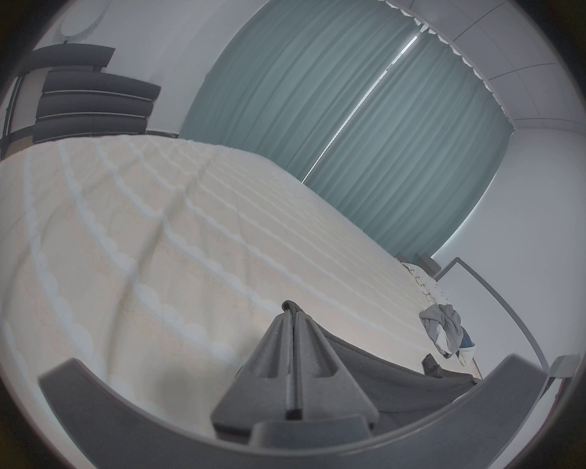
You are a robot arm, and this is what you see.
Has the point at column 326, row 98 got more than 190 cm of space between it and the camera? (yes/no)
No.
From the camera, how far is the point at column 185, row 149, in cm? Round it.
About 38 cm.
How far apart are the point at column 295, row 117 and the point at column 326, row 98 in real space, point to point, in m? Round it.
Roughly 0.33 m.
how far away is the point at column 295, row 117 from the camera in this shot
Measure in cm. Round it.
Somewhere near 123 cm.
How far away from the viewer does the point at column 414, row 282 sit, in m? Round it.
Roughly 0.96 m.
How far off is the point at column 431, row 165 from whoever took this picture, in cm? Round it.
It's roughly 109 cm from the lens.
